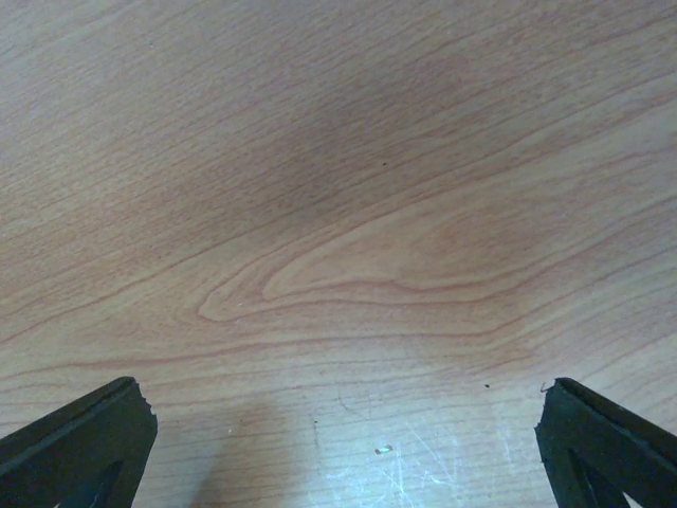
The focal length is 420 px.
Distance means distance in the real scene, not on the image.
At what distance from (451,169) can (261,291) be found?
7.5 cm

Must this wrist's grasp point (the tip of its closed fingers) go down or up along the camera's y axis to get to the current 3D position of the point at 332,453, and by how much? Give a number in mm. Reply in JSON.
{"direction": "down", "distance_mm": 37}

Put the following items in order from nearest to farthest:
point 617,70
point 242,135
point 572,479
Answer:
point 572,479
point 617,70
point 242,135

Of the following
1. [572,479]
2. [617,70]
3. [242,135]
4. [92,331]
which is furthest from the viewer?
[92,331]

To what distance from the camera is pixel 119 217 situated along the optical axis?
6.11 inches

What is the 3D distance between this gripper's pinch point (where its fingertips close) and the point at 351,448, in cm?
5.9

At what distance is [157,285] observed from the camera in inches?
6.07

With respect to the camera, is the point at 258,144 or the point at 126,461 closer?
the point at 126,461

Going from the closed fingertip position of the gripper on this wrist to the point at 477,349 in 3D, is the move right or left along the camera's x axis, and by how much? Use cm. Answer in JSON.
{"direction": "right", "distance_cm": 4.3}

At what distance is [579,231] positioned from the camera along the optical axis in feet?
0.401

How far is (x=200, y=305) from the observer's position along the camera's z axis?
151 millimetres

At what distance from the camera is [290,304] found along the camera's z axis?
0.144m

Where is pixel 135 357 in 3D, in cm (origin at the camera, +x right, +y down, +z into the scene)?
(-7.9, 4.0, 15.9)

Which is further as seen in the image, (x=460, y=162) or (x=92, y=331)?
(x=92, y=331)

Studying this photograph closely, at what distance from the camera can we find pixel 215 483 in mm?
157

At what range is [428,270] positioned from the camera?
0.132m

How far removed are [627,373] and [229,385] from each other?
0.131m

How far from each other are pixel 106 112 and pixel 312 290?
10.2 cm

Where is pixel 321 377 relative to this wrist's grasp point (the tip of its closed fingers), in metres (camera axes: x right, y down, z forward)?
(-0.007, 0.009, 0.048)

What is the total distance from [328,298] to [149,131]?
0.089 meters

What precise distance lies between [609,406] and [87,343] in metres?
0.174

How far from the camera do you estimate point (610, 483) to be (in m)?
0.071

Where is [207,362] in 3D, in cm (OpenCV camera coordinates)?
(-4.8, 4.0, 15.2)

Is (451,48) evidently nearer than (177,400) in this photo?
Yes

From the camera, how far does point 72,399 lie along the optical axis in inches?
6.59

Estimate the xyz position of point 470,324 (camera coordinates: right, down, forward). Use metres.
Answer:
(0.042, 0.023, 0.131)
